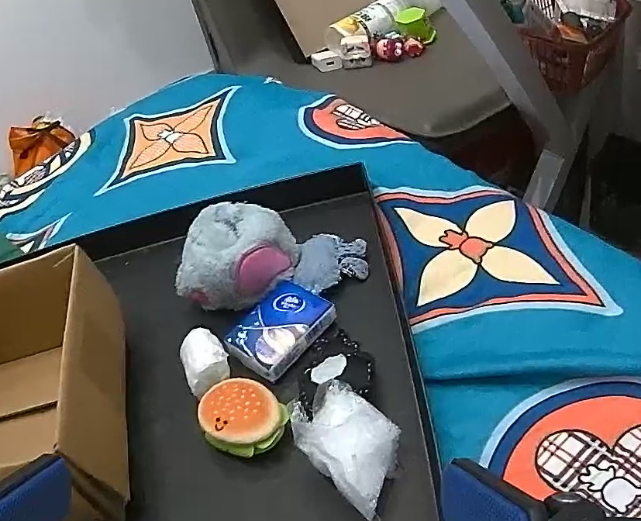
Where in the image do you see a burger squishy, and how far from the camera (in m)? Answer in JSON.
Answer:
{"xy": [242, 415], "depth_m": 0.340}

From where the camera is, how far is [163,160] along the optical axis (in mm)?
662

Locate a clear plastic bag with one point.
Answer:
(347, 446)

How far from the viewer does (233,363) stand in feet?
1.336

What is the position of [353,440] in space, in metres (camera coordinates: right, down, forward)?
(0.019, 0.097, 0.304)

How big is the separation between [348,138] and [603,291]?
1.005 ft

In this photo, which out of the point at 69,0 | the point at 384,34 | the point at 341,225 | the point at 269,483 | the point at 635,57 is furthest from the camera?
the point at 69,0

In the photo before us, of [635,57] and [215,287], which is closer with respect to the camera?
[215,287]

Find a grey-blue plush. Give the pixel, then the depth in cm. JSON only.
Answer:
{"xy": [239, 257], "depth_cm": 40.5}

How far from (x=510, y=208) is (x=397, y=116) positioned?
0.785ft

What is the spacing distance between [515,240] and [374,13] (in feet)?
1.825

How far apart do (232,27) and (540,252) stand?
2.078 feet

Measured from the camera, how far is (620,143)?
80.1cm

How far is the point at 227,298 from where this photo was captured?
42.0cm

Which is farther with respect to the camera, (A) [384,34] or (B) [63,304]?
(A) [384,34]

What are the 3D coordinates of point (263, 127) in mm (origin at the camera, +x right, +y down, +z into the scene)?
(-64, -154, 653)

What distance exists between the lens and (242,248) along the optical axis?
406 mm

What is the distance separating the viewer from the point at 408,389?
1.197 ft

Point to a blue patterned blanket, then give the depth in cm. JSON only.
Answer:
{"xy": [587, 307], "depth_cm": 37.7}

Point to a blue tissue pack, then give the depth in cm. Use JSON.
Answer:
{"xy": [281, 330], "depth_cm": 39.4}

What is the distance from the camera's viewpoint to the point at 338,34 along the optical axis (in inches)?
32.53

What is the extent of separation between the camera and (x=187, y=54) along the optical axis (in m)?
1.747
